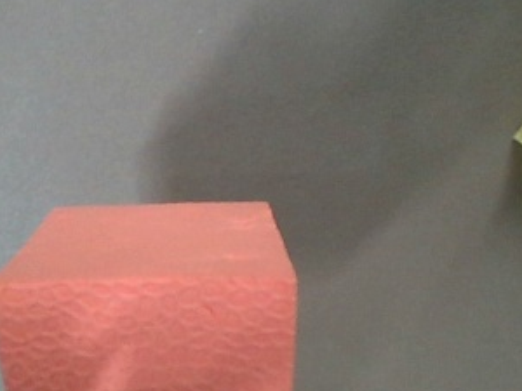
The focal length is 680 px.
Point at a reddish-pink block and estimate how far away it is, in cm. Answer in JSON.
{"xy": [145, 318], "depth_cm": 12.8}
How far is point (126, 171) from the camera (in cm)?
23.3
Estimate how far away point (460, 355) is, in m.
0.248
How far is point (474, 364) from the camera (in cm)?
24.9
